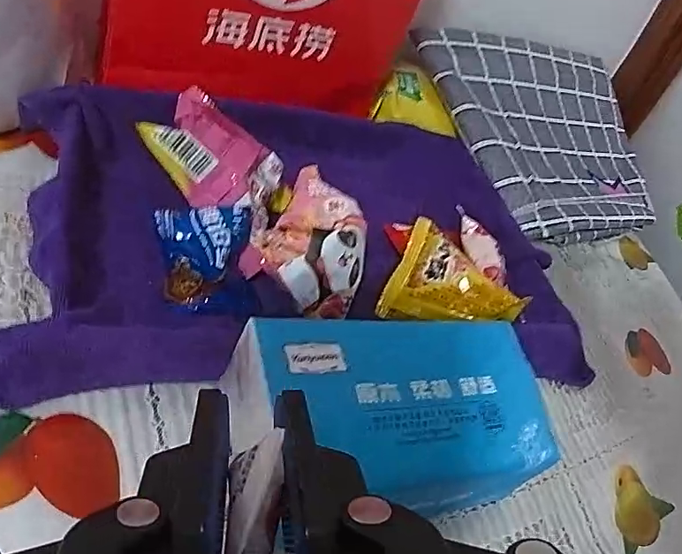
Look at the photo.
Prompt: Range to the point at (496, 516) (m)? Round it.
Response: 0.28 metres.

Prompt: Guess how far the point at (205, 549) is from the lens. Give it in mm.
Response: 70 millimetres.

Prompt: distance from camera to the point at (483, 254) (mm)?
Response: 358 millimetres.

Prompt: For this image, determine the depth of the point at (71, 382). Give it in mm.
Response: 222 millimetres.

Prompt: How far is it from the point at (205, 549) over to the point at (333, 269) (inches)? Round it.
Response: 9 inches.

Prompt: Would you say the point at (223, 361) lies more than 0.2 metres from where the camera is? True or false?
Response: True.

